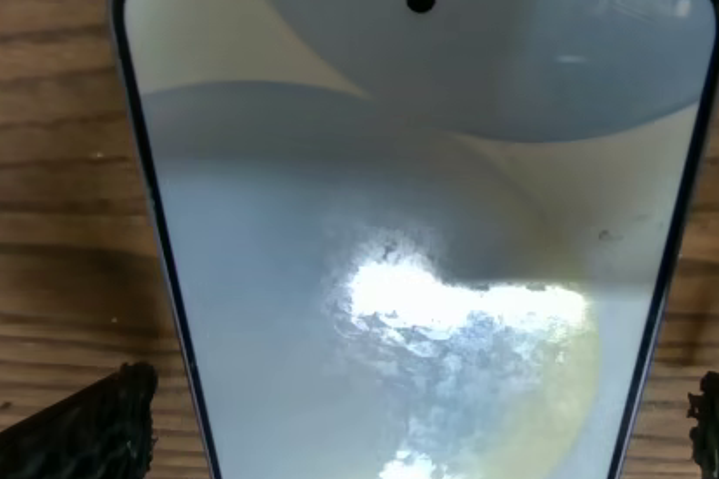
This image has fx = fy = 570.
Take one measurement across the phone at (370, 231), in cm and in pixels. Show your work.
Real span: about 7.5 cm
Edge pixels: (157, 231), (681, 231)
Span in pixels = 681 - 157 = 524 px
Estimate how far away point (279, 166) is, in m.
0.076
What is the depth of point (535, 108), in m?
0.072
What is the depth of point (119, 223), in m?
0.089
